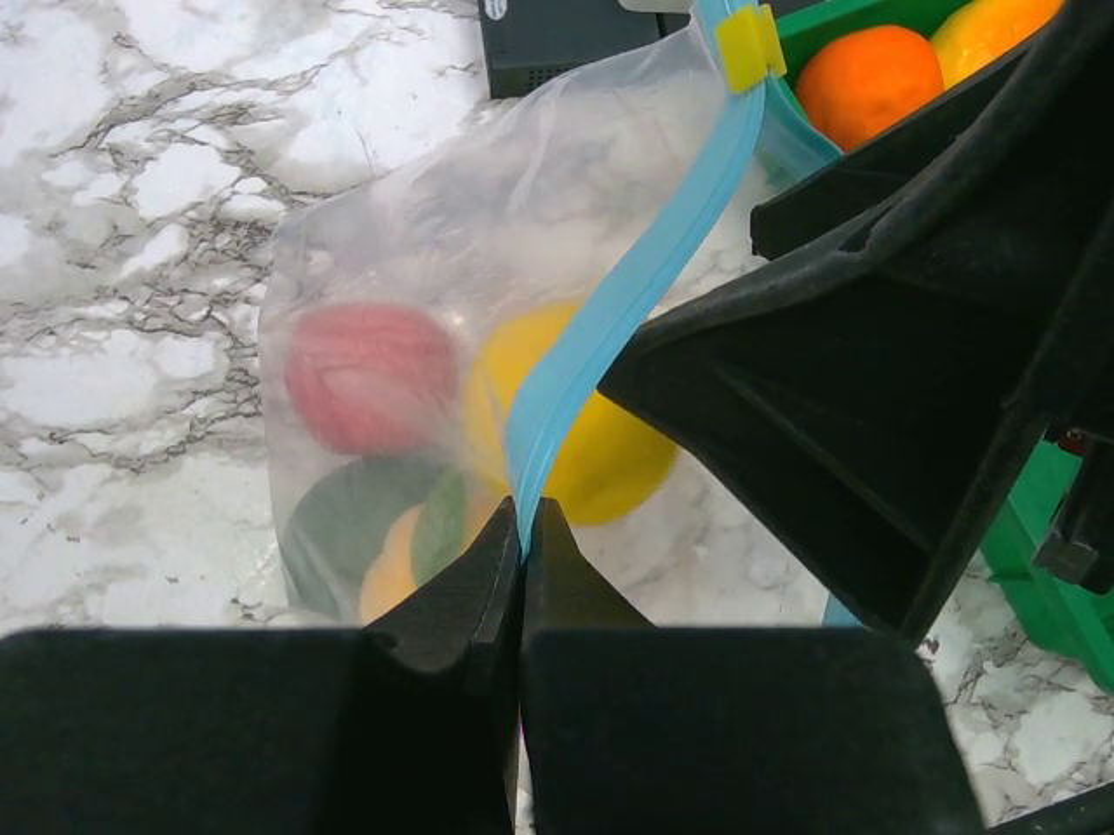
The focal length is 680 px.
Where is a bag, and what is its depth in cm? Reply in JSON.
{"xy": [442, 296], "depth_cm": 36.2}
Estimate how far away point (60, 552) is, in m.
0.34
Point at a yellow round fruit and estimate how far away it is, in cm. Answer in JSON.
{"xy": [984, 30], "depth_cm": 36.8}
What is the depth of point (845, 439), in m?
0.11
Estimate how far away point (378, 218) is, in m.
0.38
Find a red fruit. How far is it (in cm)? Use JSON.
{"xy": [369, 366], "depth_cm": 33.9}
